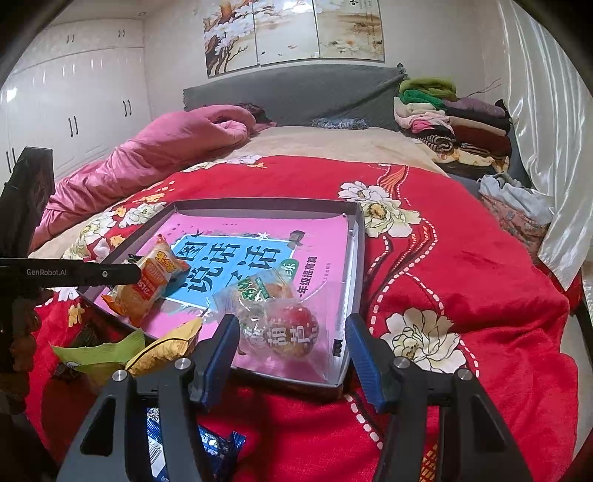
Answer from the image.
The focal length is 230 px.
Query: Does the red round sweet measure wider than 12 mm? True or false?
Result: True.
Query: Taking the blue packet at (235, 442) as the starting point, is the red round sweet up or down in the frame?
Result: Up.
